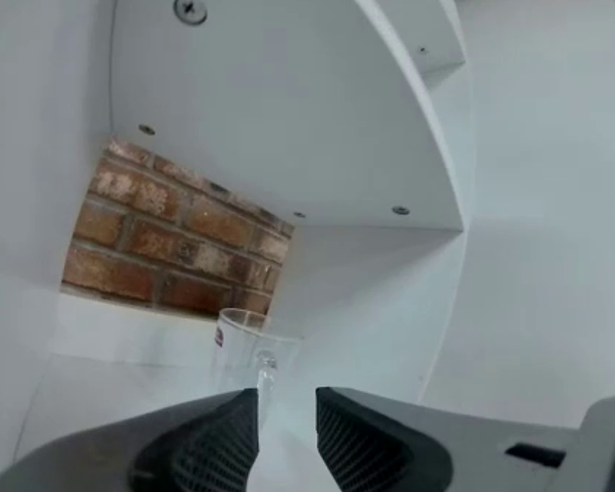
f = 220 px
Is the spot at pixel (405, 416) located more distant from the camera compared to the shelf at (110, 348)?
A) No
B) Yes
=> A) No
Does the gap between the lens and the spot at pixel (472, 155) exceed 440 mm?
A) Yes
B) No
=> B) No
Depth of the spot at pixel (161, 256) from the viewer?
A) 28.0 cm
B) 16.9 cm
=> A) 28.0 cm
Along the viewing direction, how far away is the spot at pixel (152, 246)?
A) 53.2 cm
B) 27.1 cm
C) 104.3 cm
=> B) 27.1 cm
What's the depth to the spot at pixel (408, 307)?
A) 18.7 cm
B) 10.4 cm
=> A) 18.7 cm
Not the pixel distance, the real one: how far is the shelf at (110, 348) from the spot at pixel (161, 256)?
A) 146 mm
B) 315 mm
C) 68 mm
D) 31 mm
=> A) 146 mm
